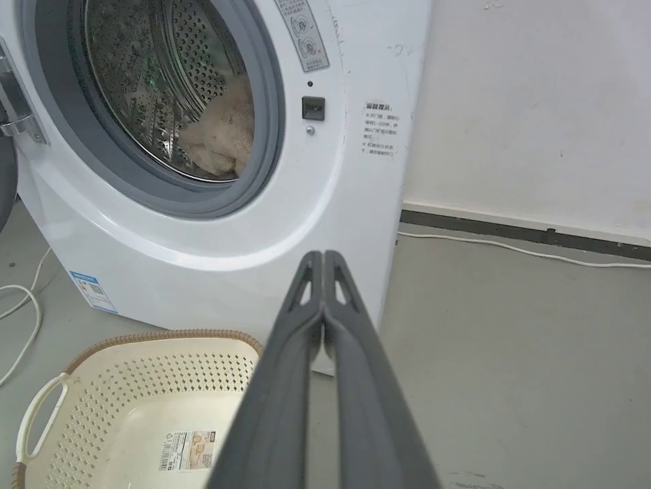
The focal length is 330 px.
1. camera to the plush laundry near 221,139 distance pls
60 cm
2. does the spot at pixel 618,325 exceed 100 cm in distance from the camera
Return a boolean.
false
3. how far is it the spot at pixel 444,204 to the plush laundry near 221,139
61 cm
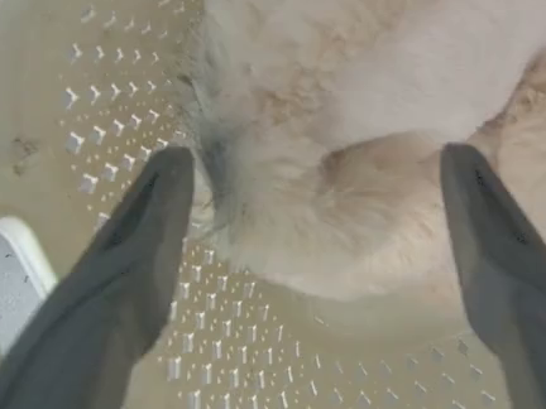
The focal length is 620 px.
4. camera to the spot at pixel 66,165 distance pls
16 cm
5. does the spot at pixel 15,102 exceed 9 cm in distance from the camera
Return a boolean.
true
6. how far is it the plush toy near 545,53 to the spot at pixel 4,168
13 cm
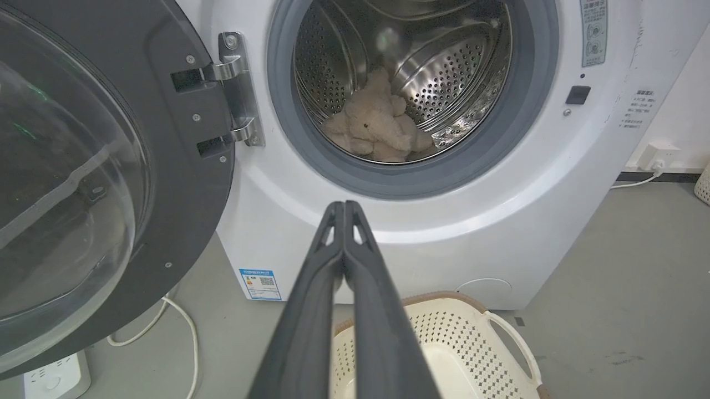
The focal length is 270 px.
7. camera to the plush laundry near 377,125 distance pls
56 cm
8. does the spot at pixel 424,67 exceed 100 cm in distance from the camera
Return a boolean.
false
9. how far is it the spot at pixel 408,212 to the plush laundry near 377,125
21 cm
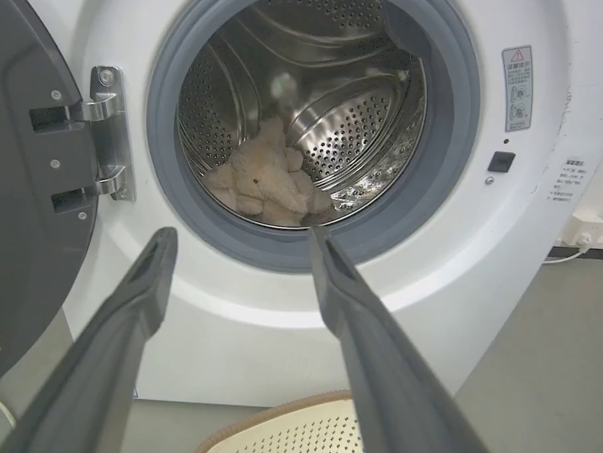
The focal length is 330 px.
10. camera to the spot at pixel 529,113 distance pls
35 cm
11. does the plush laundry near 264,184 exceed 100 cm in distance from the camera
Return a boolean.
false
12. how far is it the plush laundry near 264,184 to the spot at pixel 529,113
37 cm
